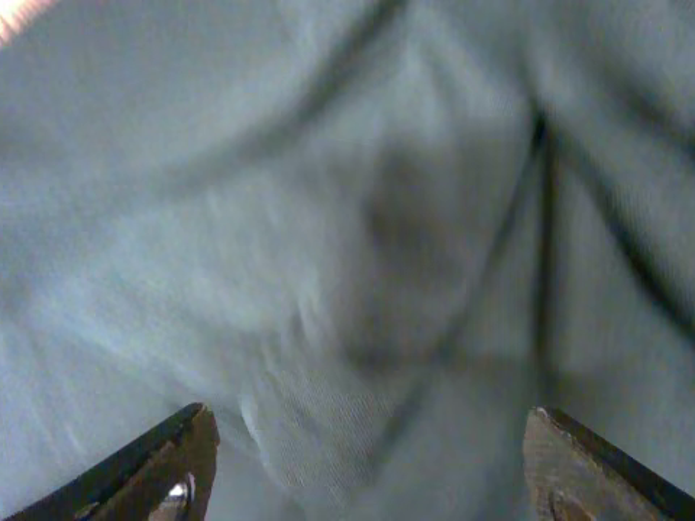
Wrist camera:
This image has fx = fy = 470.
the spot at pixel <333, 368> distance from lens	158 mm
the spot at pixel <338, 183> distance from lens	152 mm
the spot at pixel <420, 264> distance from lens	148 mm
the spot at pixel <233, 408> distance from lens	169 mm
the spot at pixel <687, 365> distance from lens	130 mm
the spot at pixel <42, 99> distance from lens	179 mm
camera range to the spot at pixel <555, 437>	78 mm
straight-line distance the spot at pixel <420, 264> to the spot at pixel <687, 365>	82 mm
